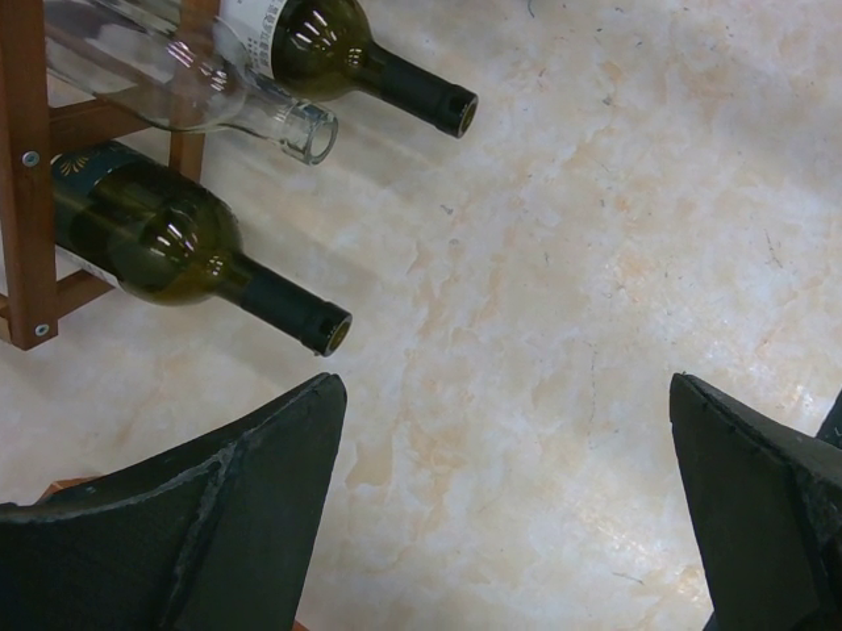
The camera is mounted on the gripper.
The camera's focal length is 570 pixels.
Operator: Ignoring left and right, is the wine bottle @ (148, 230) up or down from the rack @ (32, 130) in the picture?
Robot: down
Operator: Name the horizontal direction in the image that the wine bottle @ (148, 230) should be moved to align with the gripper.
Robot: right
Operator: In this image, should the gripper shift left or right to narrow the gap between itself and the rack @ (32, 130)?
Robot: left
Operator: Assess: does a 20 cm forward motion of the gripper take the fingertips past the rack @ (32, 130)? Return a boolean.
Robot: true
